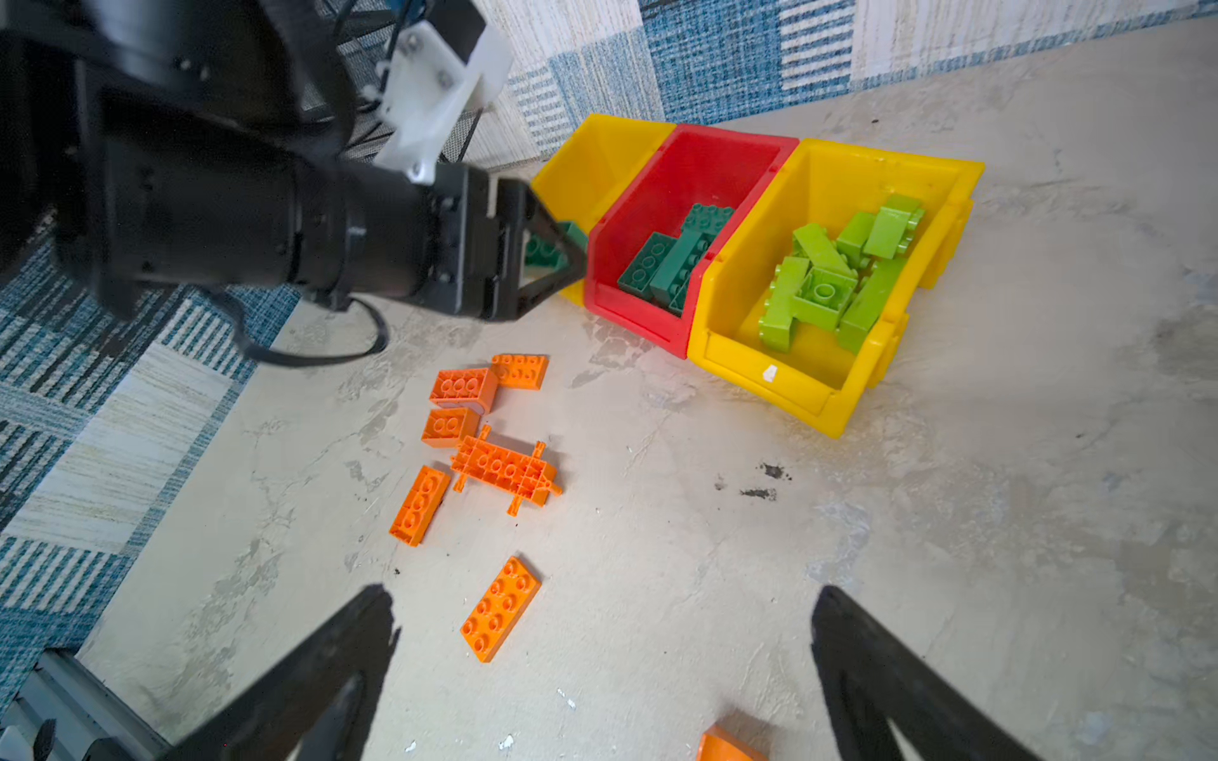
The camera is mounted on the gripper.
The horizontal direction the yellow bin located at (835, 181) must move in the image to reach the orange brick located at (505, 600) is left.
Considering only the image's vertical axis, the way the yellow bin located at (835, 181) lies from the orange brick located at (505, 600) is up.
